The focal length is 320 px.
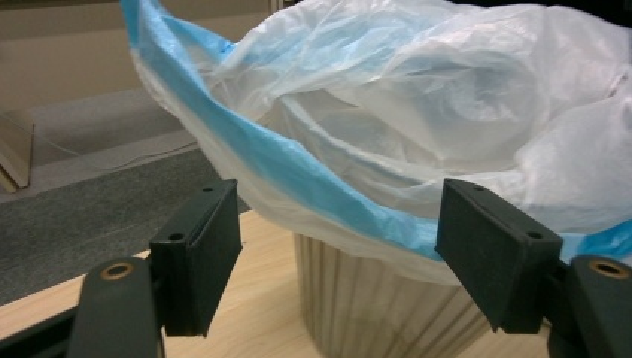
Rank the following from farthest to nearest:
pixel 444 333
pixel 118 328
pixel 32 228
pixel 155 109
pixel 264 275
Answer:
1. pixel 155 109
2. pixel 32 228
3. pixel 264 275
4. pixel 444 333
5. pixel 118 328

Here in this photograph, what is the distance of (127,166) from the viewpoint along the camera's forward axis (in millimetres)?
1432

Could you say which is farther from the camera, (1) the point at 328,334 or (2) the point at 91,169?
(2) the point at 91,169

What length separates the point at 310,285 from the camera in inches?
10.10

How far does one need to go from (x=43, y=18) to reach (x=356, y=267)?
1378mm

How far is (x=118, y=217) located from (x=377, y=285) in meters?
1.288

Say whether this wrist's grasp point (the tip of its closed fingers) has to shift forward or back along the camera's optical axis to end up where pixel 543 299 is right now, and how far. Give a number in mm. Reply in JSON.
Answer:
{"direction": "back", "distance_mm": 46}

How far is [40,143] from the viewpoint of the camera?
4.978 ft

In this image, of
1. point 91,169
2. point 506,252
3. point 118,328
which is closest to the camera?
point 118,328

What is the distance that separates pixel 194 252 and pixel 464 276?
6.8 cm

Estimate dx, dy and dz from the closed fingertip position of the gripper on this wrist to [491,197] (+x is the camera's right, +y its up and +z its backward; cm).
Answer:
(3.6, 0.2, 2.8)

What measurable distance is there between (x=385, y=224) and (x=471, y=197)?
50 millimetres

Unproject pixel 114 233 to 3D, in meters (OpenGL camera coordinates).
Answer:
(-0.722, -0.198, -1.157)

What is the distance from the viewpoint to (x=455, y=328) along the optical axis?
8.00 inches

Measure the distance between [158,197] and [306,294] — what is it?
119.8cm

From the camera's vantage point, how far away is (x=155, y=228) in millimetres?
1184

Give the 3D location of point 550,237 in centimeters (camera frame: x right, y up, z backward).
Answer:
(4.9, -1.2, -6.6)

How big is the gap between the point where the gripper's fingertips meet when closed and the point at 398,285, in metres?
0.098

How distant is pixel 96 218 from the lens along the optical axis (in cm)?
120.2

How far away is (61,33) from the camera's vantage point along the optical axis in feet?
3.595

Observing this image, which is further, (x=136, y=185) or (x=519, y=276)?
(x=136, y=185)

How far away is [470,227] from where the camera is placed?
0.272 ft

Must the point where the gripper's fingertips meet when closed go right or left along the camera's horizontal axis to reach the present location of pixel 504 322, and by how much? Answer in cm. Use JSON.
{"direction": "right", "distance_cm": 3.1}

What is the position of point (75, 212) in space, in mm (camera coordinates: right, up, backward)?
(-907, -129, -1216)

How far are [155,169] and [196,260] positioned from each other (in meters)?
1.521

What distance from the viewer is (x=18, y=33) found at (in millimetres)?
1042

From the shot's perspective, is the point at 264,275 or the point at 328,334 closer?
the point at 328,334
